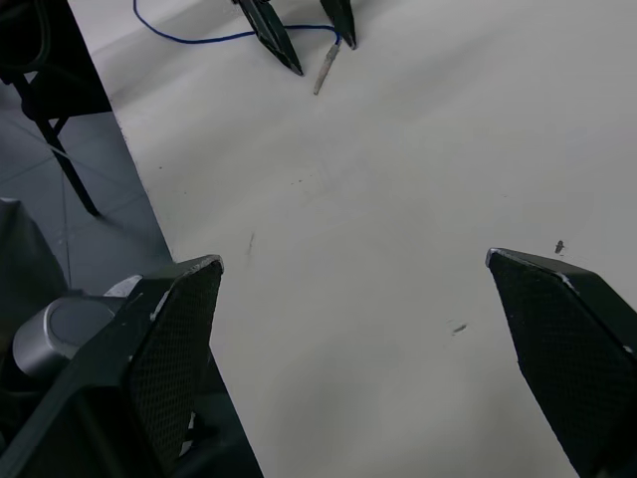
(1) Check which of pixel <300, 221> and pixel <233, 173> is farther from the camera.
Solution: pixel <233, 173>
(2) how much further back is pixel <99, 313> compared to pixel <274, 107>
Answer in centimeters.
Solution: 13.1
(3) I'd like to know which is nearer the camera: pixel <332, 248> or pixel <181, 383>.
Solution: pixel <181, 383>
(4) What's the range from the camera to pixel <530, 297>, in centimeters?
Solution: 8.3
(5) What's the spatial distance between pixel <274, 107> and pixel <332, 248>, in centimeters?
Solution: 13.5
